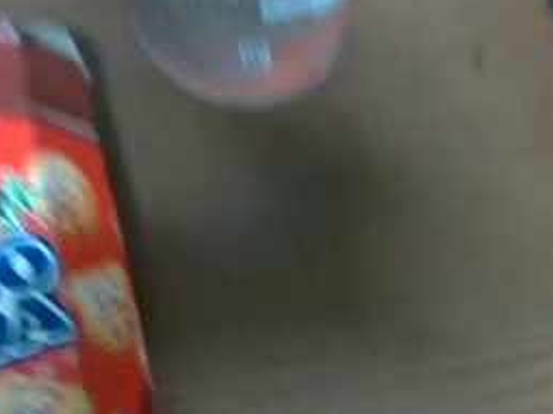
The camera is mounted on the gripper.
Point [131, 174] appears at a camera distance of 22 cm.
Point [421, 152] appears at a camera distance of 23 cm.
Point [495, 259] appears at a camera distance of 22 cm.
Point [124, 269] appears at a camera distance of 18 cm.
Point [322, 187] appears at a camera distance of 22 cm.
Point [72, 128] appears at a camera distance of 18 cm.
